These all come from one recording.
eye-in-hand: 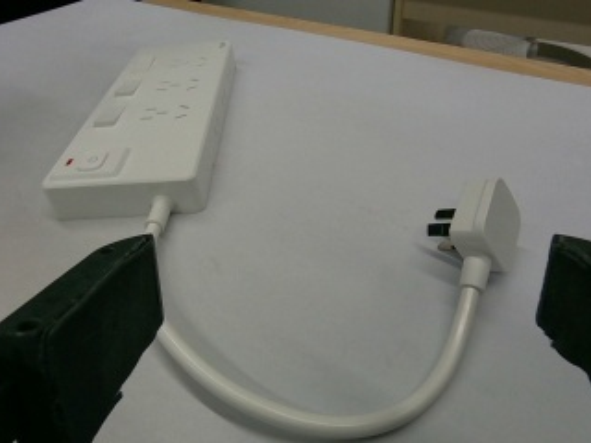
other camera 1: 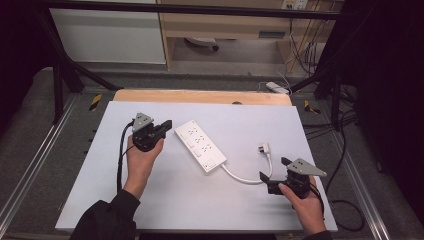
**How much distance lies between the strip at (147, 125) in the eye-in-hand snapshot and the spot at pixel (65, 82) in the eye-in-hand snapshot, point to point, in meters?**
Close to 0.189 m.

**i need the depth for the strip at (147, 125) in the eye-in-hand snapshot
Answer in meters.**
The strip at (147, 125) in the eye-in-hand snapshot sits about 0.264 m away.

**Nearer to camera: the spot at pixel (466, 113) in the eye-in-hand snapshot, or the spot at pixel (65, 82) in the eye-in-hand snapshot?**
The spot at pixel (466, 113) in the eye-in-hand snapshot, I think.

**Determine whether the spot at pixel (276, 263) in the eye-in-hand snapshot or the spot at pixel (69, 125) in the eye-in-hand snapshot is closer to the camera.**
The spot at pixel (276, 263) in the eye-in-hand snapshot is closest.

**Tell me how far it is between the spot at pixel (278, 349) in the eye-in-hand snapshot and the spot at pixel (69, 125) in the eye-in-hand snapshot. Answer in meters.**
Best guess: 0.264 m.

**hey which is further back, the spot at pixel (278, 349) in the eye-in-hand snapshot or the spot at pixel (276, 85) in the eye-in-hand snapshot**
The spot at pixel (276, 85) in the eye-in-hand snapshot is more distant.

